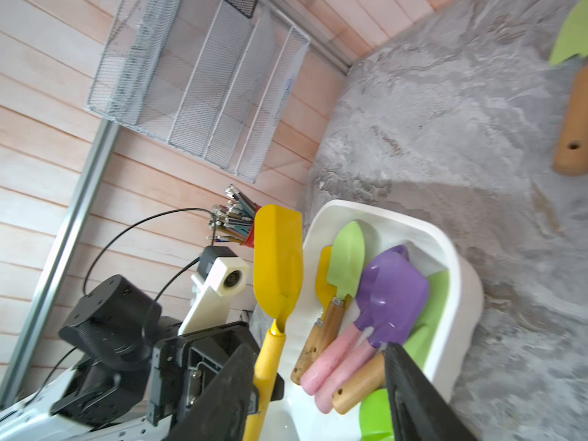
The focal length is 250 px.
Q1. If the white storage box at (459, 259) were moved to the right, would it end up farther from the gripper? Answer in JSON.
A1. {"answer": true}

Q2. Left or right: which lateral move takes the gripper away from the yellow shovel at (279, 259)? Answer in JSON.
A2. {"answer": "right"}

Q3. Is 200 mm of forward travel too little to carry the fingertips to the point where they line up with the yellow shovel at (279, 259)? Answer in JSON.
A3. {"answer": false}

